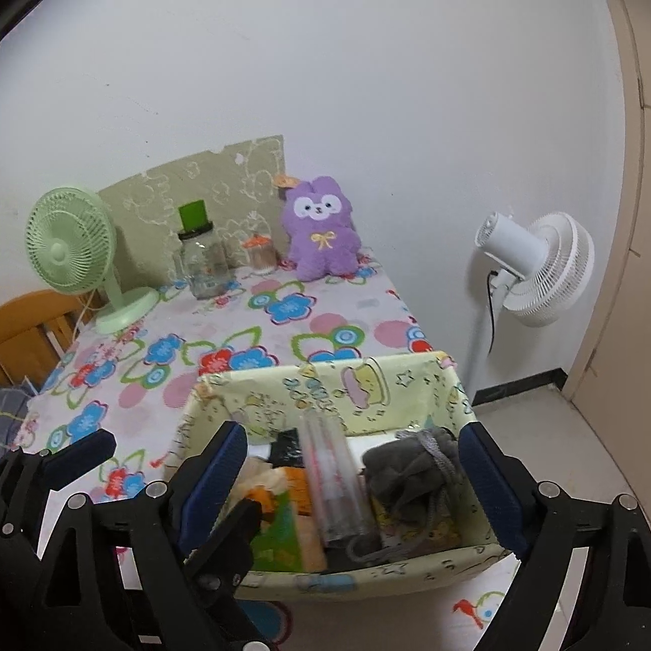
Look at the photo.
Question: the plush toy at (x=316, y=216) how wide
Give it in inches. Roughly is fine.
Answer: around 5 inches

Question: I'm trying to figure out if the plush toy at (x=316, y=216) or the pale-yellow cartoon-printed paper-covered box at (x=397, y=392) is closer to the camera. Which?
Answer: the pale-yellow cartoon-printed paper-covered box

Question: Please report the distance between the lens and the desk fan at (x=547, y=258). Give it in inches. Roughly is fine.
Answer: around 22 inches

